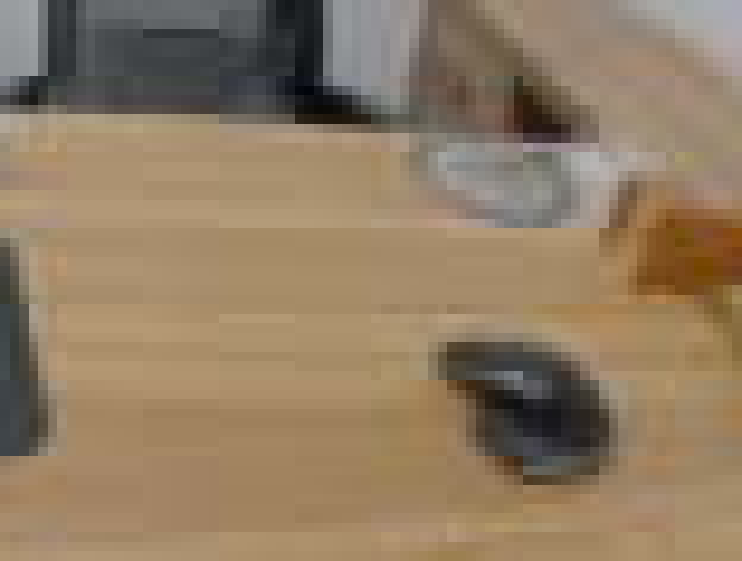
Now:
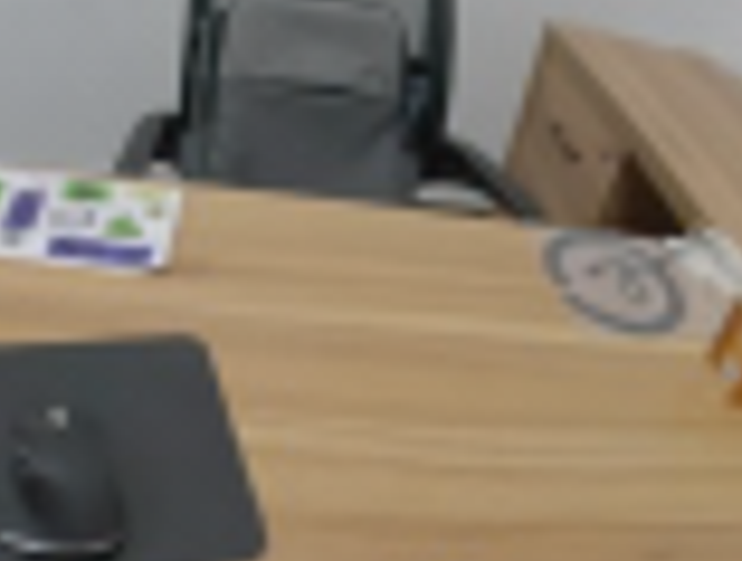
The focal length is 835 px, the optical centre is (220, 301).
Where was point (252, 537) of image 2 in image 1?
[33, 426]
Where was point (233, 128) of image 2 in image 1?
[92, 78]
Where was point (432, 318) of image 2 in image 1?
[273, 213]
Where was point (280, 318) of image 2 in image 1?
[100, 219]
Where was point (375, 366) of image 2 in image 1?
[202, 258]
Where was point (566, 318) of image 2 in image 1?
[433, 212]
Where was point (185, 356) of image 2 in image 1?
out of view
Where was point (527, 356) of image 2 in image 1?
[384, 246]
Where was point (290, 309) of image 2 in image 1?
[111, 210]
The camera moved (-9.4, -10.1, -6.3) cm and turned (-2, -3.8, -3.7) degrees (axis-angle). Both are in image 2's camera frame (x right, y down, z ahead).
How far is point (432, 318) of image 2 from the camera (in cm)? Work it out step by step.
Same point in image 1: (273, 213)
Lens distortion: small
Without the rotation = (273, 213) rotated by (2, 3.8, 3.7) degrees = (336, 188)
Parallax in y = 188 − 318 = -130 px
Pixels from centre = 188 − 301 = -113 px
Depth = (focal length × move down − pixels from centre × move ahead) / parallax = (835 × (-10.1) − (-113) × (-6.3)) / (-130) = (-8433.5 − 711.9) / (-130) = -9145.4 / (-130) = 70.3 cm
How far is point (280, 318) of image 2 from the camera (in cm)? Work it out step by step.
Same point in image 1: (100, 219)
Lens distortion: small
Without the rotation = (100, 219) rotated by (2, 3.8, 3.7) degrees = (162, 184)
Parallax in y = 184 − 318 = -134 px
Pixels from centre = 184 − 301 = -117 px
Depth = (focal length × move down − pixels from centre × move ahead) / parallax = (835 × (-10.1) − (-117) × (-6.3)) / (-134) = (-8433.5 − 737.1) / (-134) = -9170.6 / (-134) = 68.4 cm
